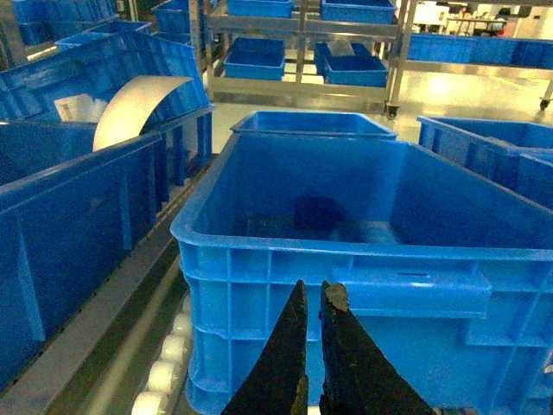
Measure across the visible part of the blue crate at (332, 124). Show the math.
Actual size ≈ 32.0 cm
Endpoints: (240, 121), (384, 126)
Apparent size = √((384 − 240)² + (126 − 121)²) = 144 px
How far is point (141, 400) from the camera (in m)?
0.296
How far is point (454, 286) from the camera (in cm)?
22.2
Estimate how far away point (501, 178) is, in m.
0.619
